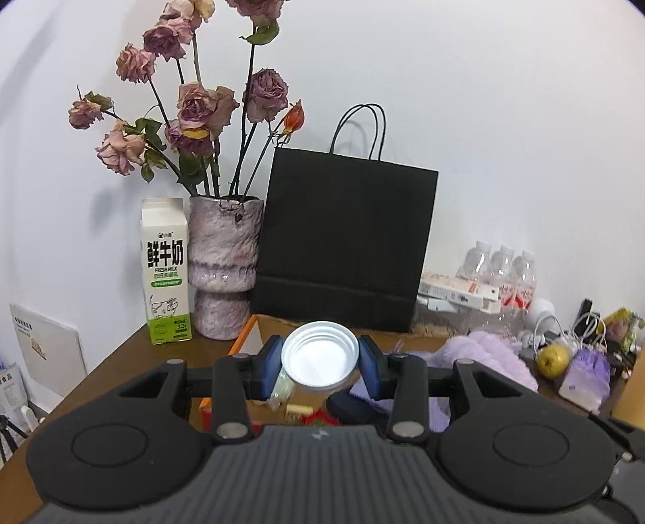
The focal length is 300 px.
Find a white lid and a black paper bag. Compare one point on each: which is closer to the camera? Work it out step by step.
White lid: at (321, 352), depth: about 13.7 cm
Black paper bag: at (346, 226), depth: about 44.2 cm
Comparison: 13.7 < 44.2
Closer: white lid
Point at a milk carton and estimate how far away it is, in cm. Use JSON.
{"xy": [164, 228], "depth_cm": 40.1}
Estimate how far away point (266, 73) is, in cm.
32.3
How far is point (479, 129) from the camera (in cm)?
49.3
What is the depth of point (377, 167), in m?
0.419
